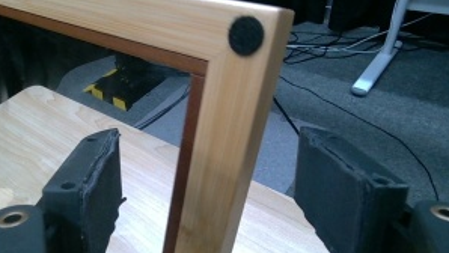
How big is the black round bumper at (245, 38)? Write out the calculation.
Real size ≈ 1.1 cm
Opposite edges: (245, 15), (245, 56)
Size in pixels = 56 - 15 = 41 px
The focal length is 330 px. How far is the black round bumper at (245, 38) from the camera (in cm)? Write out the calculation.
Distance = focal length * real size / size in pixels = 330 * 1.1 / 41 = 8.9 cm
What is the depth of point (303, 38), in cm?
189.1
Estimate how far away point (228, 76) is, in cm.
9.8
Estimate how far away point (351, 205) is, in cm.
7.4
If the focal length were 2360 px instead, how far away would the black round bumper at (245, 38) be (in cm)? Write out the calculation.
Distance = focal length * real size / size in pixels = 2360 * 1.1 / 41 = 63.3 cm
